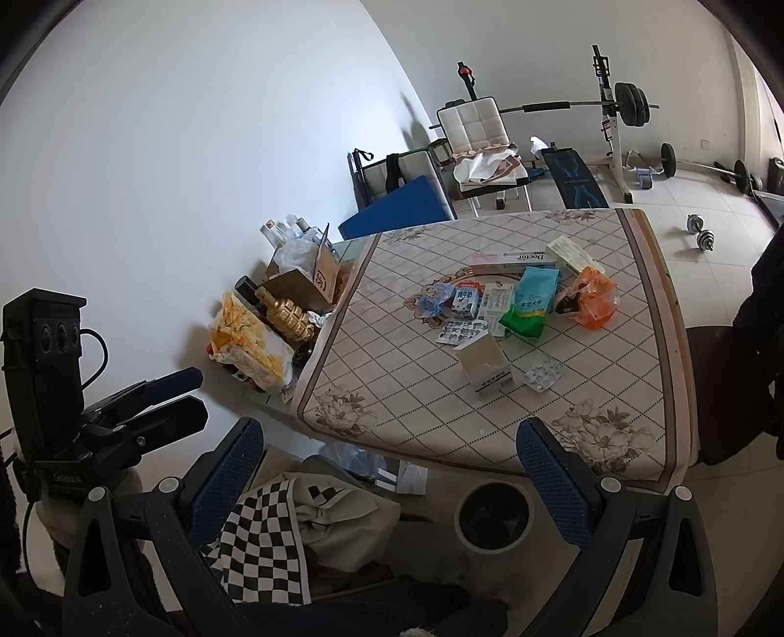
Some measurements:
If you covered the right half of this photo with your hand, would most of the snack bag at pixel <592, 295> still be visible?
no
Assuming x increases rightward, does the snack bag at pixel <592, 295> have a smaller x-coordinate than the image's centre pixel?
no
